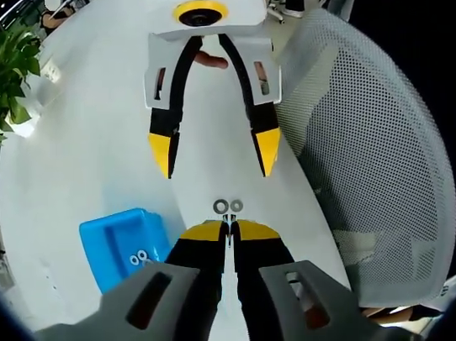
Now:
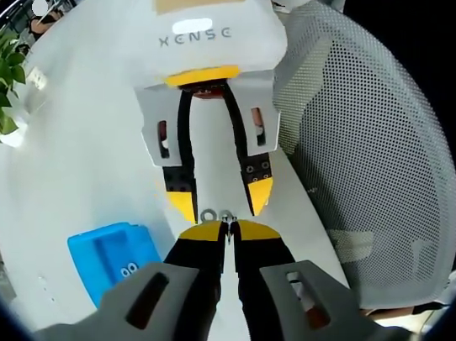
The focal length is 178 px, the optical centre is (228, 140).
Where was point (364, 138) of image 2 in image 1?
[367, 139]
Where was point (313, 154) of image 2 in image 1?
[319, 155]
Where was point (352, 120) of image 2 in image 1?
[355, 123]
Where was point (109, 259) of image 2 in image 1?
[119, 247]
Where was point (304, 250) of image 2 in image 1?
[306, 251]
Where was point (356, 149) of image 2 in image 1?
[359, 150]
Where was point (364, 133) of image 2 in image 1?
[367, 135]
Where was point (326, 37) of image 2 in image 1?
[333, 44]
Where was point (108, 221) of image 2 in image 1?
[121, 210]
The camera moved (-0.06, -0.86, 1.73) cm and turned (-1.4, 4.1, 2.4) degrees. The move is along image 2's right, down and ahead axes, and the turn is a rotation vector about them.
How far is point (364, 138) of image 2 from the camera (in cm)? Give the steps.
Same point in image 1: (367, 139)
Lens distortion: too large to triangulate
Depth ≈ 15.3 cm
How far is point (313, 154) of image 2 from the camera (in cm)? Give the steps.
Same point in image 1: (319, 155)
Lens distortion: too large to triangulate
Depth ≈ 21.9 cm
